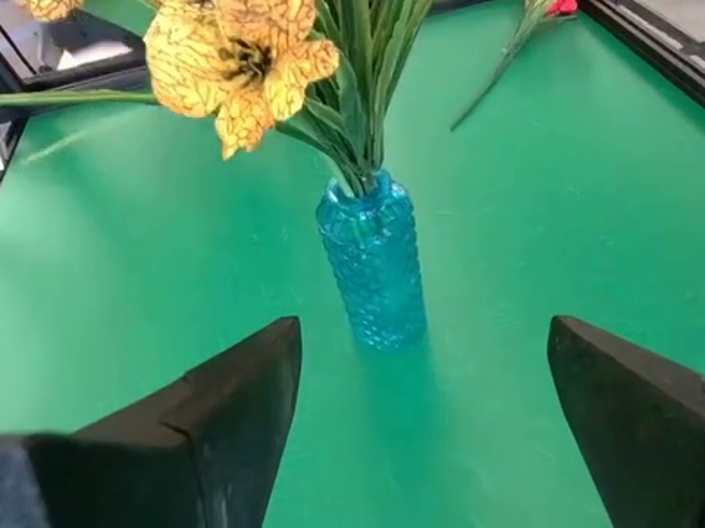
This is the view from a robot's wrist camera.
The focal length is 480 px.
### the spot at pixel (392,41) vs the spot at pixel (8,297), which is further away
The spot at pixel (8,297).

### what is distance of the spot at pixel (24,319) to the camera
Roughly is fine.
418 millimeters.

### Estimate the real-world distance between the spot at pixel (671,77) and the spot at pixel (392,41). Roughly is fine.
434 millimeters.

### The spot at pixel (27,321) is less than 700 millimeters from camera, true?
Yes.

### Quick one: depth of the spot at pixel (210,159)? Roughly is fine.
512 millimeters.

